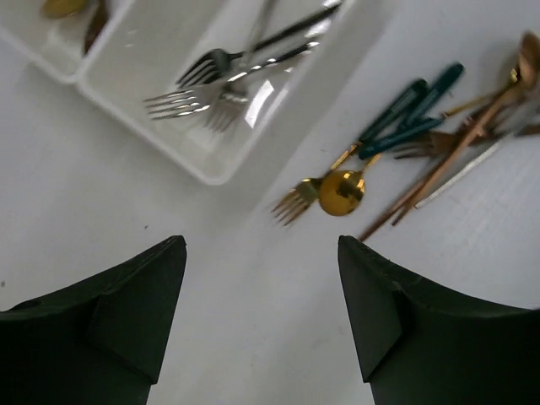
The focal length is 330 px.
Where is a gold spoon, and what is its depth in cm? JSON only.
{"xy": [342, 190], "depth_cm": 32.0}
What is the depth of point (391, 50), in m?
0.317
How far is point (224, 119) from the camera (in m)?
0.319
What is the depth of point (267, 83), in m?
0.324
